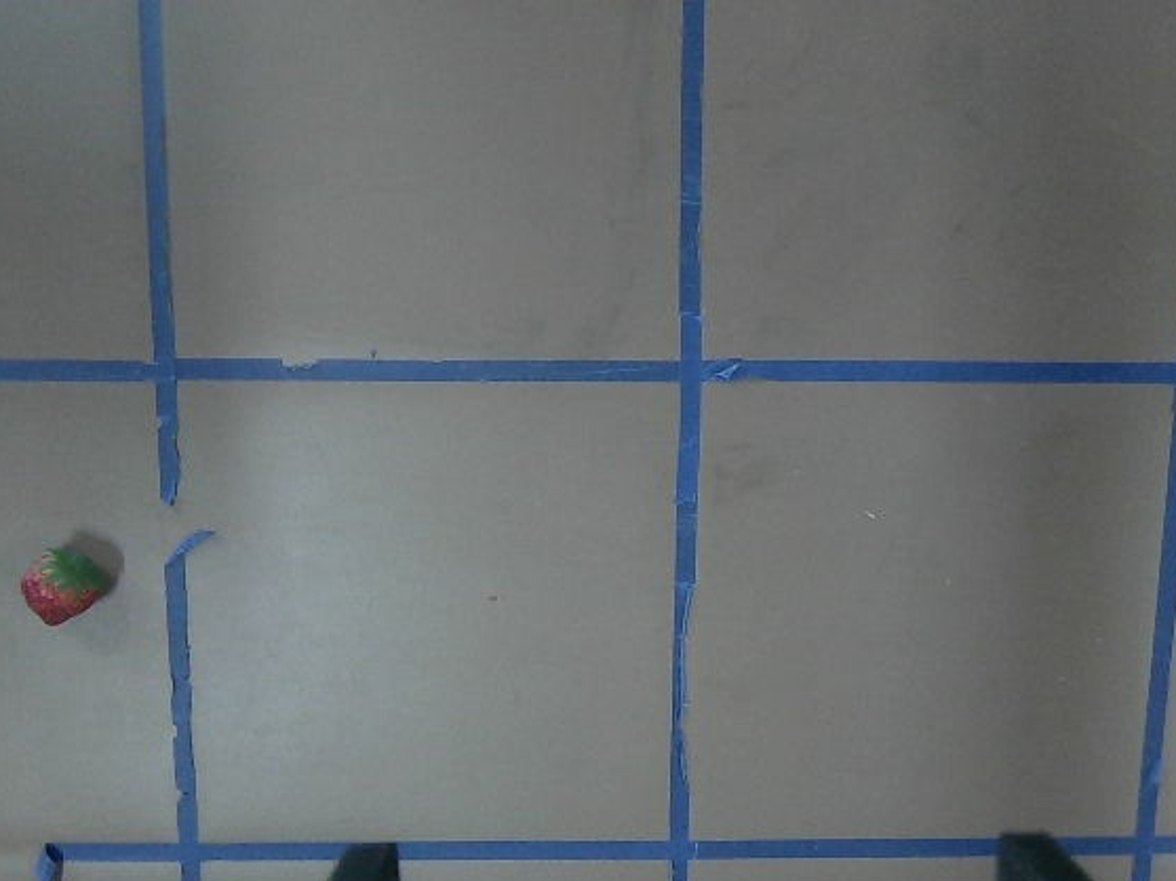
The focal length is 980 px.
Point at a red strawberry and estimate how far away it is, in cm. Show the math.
Location: (64, 580)
Edge pixels: (37, 560), (85, 608)
Span in the image = sqrt((85 - 37)**2 + (608 - 560)**2) = 68 px
Physical span ~ 3.0 cm
Depth = focal length * physical span / span in the image = 980 * 3.0 / 68 = 43.2 cm
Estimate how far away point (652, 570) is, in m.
0.473
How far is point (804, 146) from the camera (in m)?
0.444
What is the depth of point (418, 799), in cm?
48.9
